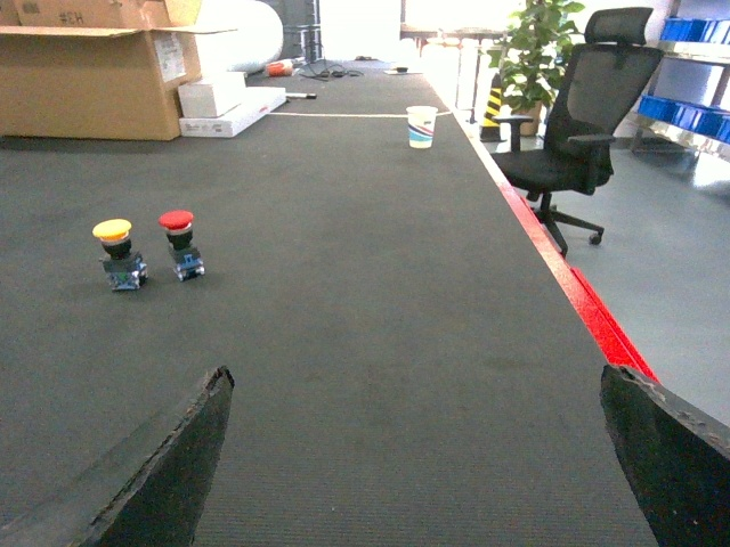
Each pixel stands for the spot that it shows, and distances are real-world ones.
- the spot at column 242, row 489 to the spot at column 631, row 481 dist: 29 cm
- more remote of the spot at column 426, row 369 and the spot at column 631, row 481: the spot at column 426, row 369
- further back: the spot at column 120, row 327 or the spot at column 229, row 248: the spot at column 229, row 248
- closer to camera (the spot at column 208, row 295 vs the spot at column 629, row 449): the spot at column 629, row 449
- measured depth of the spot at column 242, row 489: 32 cm
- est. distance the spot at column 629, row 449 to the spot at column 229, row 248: 60 cm
